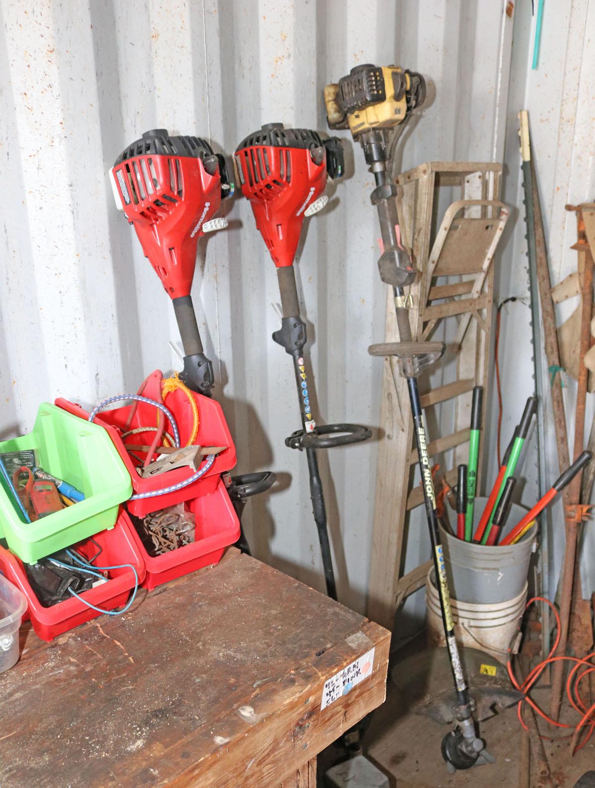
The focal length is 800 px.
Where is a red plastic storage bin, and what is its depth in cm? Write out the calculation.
Pixel: (184, 425)
Edges: (57, 399), (230, 469)
Size in pixels = sqrt((230 - 57)**2 + (469 - 399)**2) = 187 px
Physical size ~ 33.0 cm
Depth = focal length * physical size / size in pixels = 800 * 33.0 / 187 = 141.2 cm
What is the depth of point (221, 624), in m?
1.26
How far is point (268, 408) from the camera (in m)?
1.86
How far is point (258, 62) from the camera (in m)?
1.67
